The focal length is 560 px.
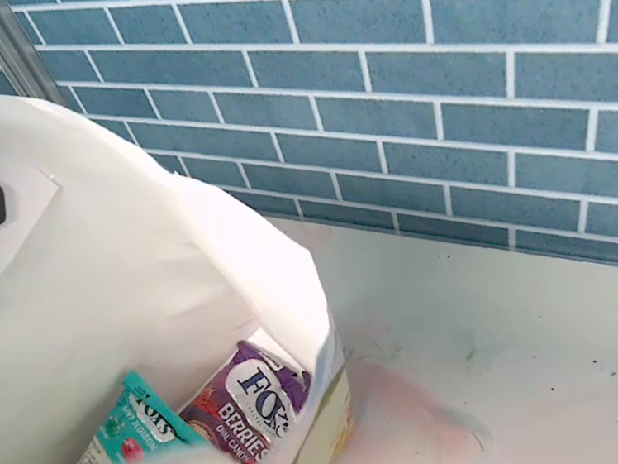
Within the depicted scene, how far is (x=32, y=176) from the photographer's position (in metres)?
0.265

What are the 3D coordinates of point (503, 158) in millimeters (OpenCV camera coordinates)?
(172, -56, 491)

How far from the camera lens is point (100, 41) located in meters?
0.657

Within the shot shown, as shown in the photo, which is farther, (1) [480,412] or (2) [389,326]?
(2) [389,326]

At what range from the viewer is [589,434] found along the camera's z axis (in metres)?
0.370

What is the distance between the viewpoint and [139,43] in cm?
62.6

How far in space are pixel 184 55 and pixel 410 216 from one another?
0.274 metres

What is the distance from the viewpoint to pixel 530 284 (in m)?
0.481

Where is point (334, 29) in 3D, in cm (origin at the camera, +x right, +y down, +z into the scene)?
(2.4, -15.3, 49.7)

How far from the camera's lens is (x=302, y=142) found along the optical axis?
601 mm

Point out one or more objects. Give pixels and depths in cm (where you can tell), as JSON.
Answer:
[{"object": "paper bag", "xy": [106, 267]}, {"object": "purple packet", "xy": [251, 405], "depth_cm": 36.2}]

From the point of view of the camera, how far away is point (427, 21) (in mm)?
451

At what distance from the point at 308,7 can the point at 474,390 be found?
1.063 feet

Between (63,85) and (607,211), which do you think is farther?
(63,85)

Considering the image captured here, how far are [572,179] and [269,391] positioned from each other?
1.003ft

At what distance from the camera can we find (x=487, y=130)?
0.482 meters

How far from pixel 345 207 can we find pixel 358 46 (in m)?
0.180

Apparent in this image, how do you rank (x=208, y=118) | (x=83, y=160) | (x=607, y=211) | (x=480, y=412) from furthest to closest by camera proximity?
(x=208, y=118) → (x=607, y=211) → (x=480, y=412) → (x=83, y=160)
